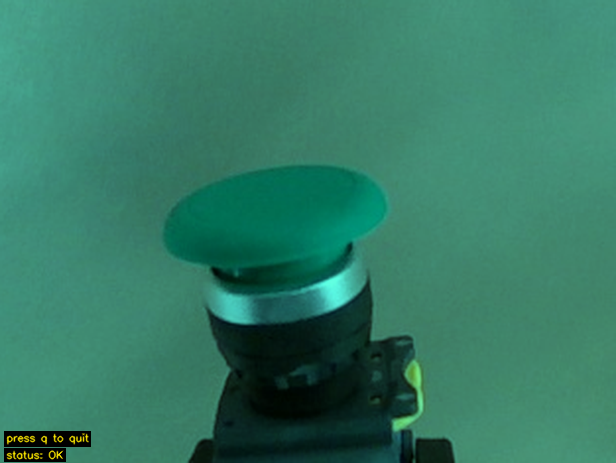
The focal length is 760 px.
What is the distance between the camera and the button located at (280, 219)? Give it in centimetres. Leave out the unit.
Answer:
12.5
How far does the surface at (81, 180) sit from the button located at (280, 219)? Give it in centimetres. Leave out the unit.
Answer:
17.9
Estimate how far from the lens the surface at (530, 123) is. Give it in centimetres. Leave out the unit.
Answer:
26.6
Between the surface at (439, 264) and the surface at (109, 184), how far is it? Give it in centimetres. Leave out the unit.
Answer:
12.9
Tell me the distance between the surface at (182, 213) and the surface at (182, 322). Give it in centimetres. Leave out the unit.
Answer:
19.0
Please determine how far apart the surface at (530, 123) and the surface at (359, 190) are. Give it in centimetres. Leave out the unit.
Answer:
15.5
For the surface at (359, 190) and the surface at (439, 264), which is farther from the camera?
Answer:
surface at (439, 264)
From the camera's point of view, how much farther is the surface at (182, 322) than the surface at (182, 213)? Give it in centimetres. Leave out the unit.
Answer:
18.4
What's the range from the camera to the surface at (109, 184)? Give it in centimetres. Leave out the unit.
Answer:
28.6
